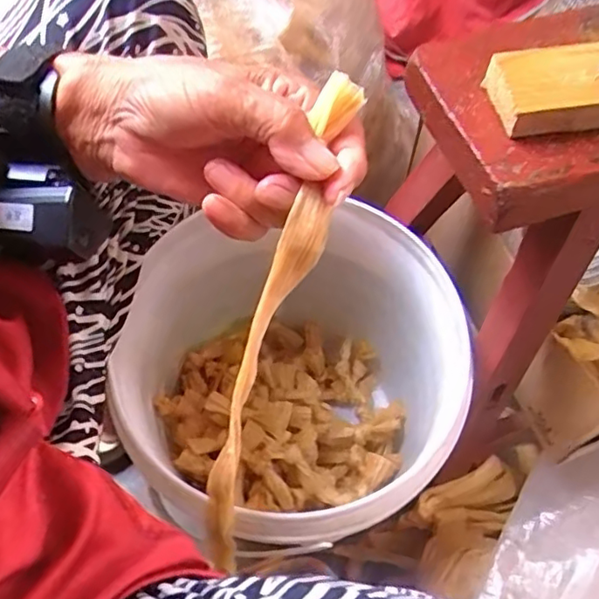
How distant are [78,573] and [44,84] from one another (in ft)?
0.715

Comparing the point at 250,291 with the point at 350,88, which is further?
the point at 250,291

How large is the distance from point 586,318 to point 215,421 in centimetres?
32.5

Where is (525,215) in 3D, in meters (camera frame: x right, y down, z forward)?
(0.115, -0.043, 0.308)

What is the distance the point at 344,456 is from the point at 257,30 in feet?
1.287

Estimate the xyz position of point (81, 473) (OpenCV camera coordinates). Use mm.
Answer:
(-104, 83, 287)

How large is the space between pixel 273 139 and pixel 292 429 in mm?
359

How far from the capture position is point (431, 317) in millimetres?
487

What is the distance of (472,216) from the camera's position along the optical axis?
0.481m

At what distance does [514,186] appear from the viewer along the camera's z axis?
0.975 ft

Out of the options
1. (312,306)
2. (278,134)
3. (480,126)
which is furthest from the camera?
(312,306)

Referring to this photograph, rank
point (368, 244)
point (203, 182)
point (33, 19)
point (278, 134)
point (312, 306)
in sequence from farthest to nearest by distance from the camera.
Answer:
1. point (312, 306)
2. point (368, 244)
3. point (33, 19)
4. point (203, 182)
5. point (278, 134)

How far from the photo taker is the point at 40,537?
265 mm

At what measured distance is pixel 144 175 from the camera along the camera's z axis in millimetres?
284

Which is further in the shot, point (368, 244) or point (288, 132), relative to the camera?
point (368, 244)

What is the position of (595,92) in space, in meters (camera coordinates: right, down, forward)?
(0.145, -0.101, 0.296)

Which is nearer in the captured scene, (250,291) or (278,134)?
(278,134)

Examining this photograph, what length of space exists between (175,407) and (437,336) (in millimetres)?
235

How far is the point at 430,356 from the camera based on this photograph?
1.664ft

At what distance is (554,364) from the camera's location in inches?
17.93

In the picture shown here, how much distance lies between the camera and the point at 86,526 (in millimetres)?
272

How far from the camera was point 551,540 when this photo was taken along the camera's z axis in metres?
0.491

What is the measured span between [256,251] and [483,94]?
0.836 ft
